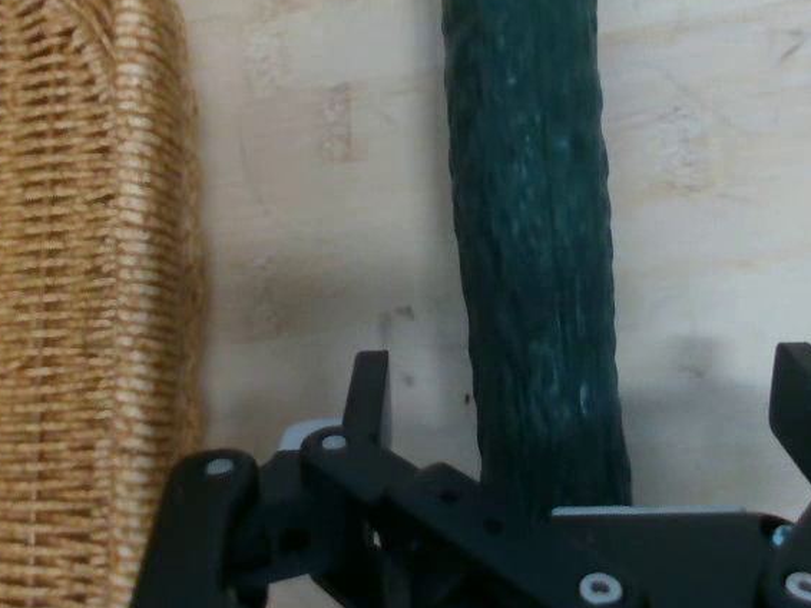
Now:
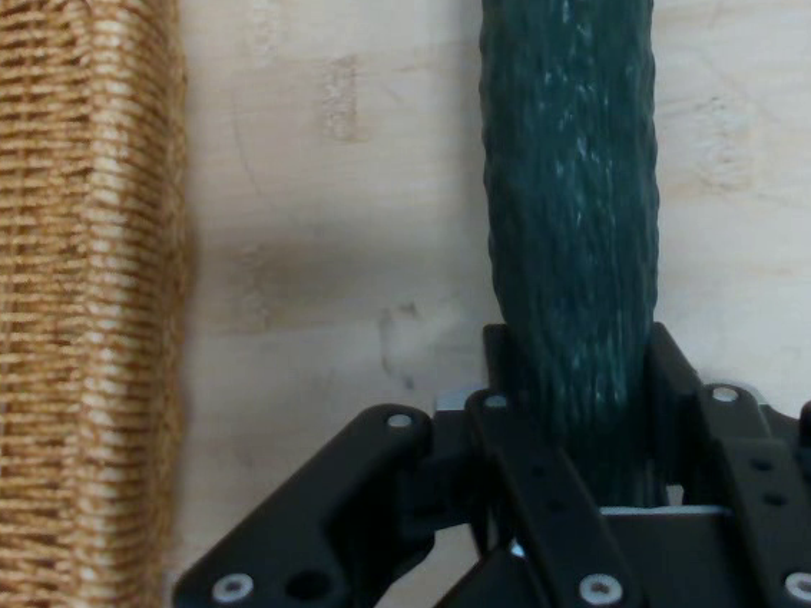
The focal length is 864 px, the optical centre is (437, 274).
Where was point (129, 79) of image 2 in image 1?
[149, 114]
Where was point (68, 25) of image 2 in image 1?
[86, 65]
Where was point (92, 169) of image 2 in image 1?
[117, 194]
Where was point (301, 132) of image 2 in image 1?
[302, 154]
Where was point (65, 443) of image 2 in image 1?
[95, 447]
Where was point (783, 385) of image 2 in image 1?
[749, 367]
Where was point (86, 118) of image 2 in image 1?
[107, 149]
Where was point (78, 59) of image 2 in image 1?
[96, 96]
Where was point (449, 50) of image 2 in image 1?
[434, 75]
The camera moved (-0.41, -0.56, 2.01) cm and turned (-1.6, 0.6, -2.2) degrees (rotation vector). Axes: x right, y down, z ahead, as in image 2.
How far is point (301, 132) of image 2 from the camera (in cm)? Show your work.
Match in image 1: (302, 154)
Lens distortion: small
Without the rotation = (302, 154) rotated by (1.6, -0.6, 2.2) degrees = (297, 124)
Disparity in y = 124 - 132 = -8 px, too small to triangulate
Depth by eye ≈ 22.9 cm
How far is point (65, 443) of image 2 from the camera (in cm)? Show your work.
Match in image 1: (95, 447)
Lens distortion: small
Without the rotation = (95, 447) rotated by (1.6, -0.6, 2.2) degrees = (80, 409)
Disparity in y = 409 - 443 = -34 px
Pixels from centre = 409 - 274 = 135 px
Depth = (focal length × move down - pixels from centre × move ahead) / disparity = (864 × (-0.56) - 135 × 2.01) / (-34) = (-483.84 - 271.35) / (-34) = -755.19 / (-34) = 22.2 cm
